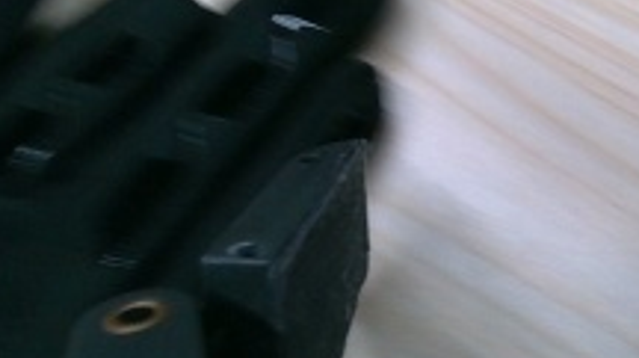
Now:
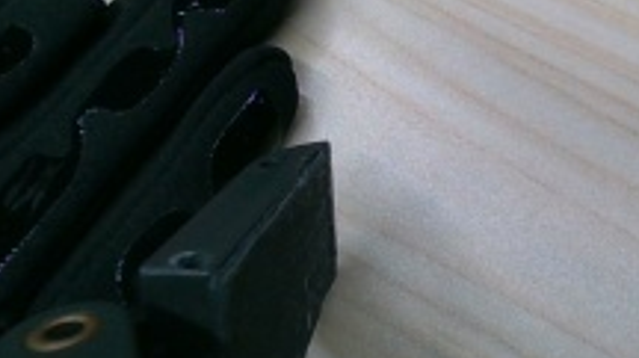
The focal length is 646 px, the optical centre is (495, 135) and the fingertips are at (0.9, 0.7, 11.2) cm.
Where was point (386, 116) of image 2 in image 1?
[452, 124]
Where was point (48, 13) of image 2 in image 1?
[155, 20]
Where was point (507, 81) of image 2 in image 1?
[552, 86]
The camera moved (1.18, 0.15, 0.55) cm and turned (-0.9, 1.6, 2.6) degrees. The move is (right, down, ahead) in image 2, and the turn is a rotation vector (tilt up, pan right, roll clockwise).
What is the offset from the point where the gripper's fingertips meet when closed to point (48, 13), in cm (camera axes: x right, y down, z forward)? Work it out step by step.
In image 1: (155, 20)
Lens distortion: small
Without the rotation = (155, 20) rotated by (0.9, -1.6, -2.6) degrees = (125, 24)
Parallax in x = 125 - 48 = 77 px
Pixels from centre = 125 - 495 = -370 px
Depth = (focal length * move right - pixels from centre * move ahead) / parallax = (646 * 1.18 - (-370) * 0.55) / 77 = (762.28 - (-203.5)) / 77 = 965.78 / 77 = 12.5 cm
Right of the camera ~ -8.8 cm
Down from the camera ~ -2.4 cm
From the fingertips = (right, down, depth) - fingertips = (-8.8, -2.4, 12.5) - (0.9, 0.7, 11.2) = (-9.7, -3.1, 1.3) cm
Would the fingertips close on that exact spot? no
